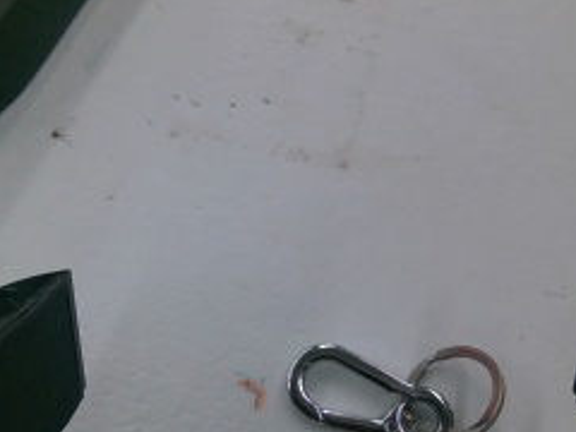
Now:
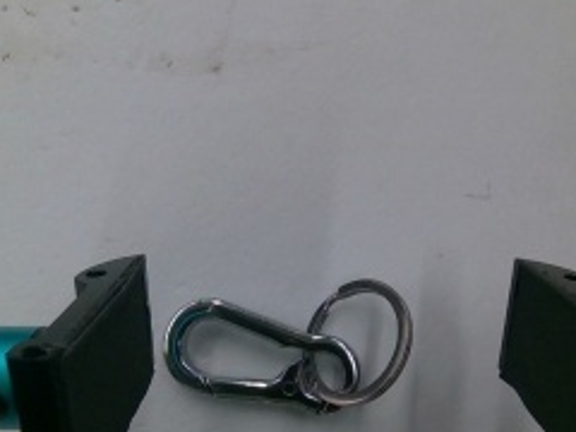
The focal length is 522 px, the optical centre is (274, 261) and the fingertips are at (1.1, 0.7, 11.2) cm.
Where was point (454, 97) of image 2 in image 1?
[538, 213]
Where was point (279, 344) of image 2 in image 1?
[384, 389]
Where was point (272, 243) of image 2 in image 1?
[381, 308]
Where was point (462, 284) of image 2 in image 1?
[540, 362]
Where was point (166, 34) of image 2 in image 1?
[305, 134]
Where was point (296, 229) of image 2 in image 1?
[402, 299]
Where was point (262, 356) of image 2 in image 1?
[368, 398]
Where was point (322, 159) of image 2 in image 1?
[426, 247]
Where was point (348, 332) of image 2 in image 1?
[442, 388]
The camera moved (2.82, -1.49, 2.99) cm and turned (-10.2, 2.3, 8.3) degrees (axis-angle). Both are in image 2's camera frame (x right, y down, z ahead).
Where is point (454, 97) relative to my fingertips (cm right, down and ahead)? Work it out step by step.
Match in image 1: (538, 213)
Lens distortion: small
Without the rotation = (538, 213) rotated by (10.2, -2.3, -8.3) degrees = (505, 81)
Parallax in x = 505 − 454 = 51 px
Pixels from centre = 505 − 274 = 231 px
Depth = (focal length × move right − pixels from centre × move ahead) ÷ parallax = (522 × 2.82 − 231 × 2.99) ÷ 51 = (1472.04 − 690.69) ÷ 51 = 781.35 ÷ 51 = 15.3 cm
Right of the camera = (x − centre x) × depth ÷ focal length = (454 − 274) × 15.3 ÷ 522 = 5.3 cm
Down from the camera = (y − centre y) × depth ÷ focal length = (97 − 261) × 15.3 ÷ 522 = -4.8 cm
Offset = (right, down, depth) − fingertips = (5.3, -4.8, 15.3) − (1.1, 0.7, 11.2) = (4.2, -5.5, 4.1) cm
Between the fingers? no
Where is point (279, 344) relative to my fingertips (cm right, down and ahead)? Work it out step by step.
Match in image 1: (384, 389)
Lens distortion: small
Without the rotation = (384, 389) rotated by (10.2, -2.3, -8.3) degrees = (370, 278)
Parallax in x = 370 − 279 = 91 px
Pixels from centre = 370 − 274 = 96 px
Depth = (focal length × move right − pixels from centre × move ahead) ÷ parallax = (522 × 2.82 − 96 × 2.99) ÷ 91 = (1472.04 − 287.04) ÷ 91 = 1185 ÷ 91 = 13.0 cm
Right of the camera = (x − centre x) × depth ÷ focal length = (279 − 274) × 13.0 ÷ 522 = 0.1 cm
Down from the camera = (y − centre y) × depth ÷ focal length = (344 − 261) × 13.0 ÷ 522 = 2.1 cm
Offset = (right, down, depth) − fingertips = (0.1, 2.1, 13.0) − (1.1, 0.7, 11.2) = (-1.0, 1.4, 1.8) cm
Between the fingers? no
